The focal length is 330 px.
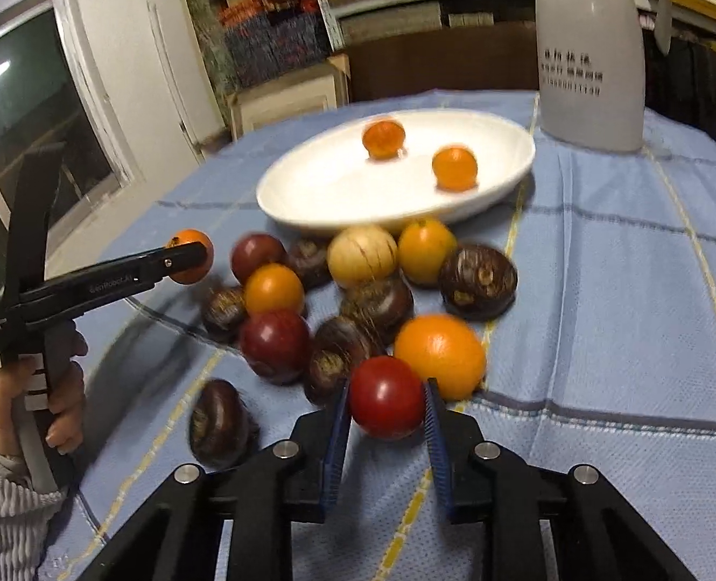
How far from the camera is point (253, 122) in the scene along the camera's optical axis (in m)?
1.342

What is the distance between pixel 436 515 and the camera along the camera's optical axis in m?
0.103

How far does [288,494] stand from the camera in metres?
0.064

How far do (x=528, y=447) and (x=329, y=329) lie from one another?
0.103 metres

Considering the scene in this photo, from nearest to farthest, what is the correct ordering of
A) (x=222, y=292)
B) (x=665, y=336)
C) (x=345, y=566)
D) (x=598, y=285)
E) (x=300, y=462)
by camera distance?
(x=300, y=462) → (x=345, y=566) → (x=665, y=336) → (x=598, y=285) → (x=222, y=292)

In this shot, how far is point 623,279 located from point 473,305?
0.341ft

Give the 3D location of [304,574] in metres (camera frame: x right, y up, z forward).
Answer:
(-0.025, -0.114, 0.096)

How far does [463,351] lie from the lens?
0.127 meters

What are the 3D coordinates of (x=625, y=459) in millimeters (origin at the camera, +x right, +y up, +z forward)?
(109, -70, 90)

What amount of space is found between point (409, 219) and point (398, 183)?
114 millimetres

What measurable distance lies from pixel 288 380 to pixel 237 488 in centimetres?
9.8

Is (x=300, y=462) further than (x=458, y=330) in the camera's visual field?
No

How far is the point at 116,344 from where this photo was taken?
0.256m

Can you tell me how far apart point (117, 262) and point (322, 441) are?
0.150 metres

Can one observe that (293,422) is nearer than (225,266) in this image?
Yes

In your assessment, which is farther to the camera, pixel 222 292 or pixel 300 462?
pixel 222 292

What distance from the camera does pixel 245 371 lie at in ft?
0.616

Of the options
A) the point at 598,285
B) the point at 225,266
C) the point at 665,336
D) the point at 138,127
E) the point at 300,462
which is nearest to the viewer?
the point at 300,462

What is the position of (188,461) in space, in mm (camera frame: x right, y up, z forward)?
(-97, -93, 150)

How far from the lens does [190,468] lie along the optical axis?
6.5cm

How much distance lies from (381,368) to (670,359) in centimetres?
15.0

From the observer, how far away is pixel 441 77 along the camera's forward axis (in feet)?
3.132

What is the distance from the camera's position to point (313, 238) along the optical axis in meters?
0.229
